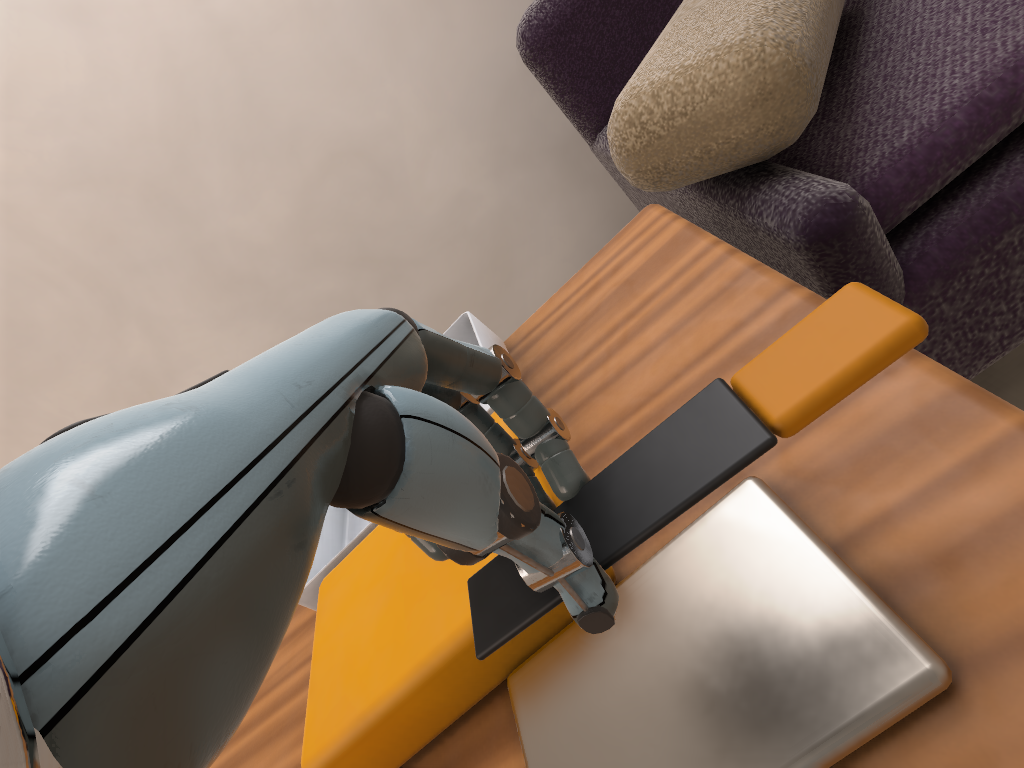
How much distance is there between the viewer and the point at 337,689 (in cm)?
32.7

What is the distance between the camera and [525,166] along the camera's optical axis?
1.33m

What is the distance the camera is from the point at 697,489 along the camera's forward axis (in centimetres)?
16.4

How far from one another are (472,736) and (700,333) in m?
0.29

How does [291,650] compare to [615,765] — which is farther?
[291,650]

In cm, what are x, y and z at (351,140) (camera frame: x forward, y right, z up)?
(123.0, -37.3, 56.6)

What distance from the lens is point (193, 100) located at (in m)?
1.14

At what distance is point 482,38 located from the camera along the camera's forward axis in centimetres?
117.2

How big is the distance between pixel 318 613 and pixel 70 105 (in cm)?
129.1

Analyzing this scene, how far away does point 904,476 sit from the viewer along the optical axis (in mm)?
225

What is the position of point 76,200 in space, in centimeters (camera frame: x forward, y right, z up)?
(119.3, -98.2, 41.4)

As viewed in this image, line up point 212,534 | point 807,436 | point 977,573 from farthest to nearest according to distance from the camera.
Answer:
point 807,436, point 977,573, point 212,534

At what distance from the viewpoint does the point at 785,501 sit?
25.5cm

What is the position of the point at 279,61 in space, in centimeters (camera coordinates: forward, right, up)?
(112.8, -49.6, 68.8)

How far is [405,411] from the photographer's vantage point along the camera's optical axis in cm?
11.0

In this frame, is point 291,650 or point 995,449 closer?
point 995,449

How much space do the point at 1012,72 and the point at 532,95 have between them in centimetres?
92.1

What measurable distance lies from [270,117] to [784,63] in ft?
3.52

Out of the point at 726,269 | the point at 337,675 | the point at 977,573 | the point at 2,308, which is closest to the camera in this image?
the point at 977,573

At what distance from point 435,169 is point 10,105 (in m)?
0.87

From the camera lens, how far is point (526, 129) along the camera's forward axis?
1.28 metres

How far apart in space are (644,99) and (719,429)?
56.5 centimetres

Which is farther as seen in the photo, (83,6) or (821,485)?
(83,6)
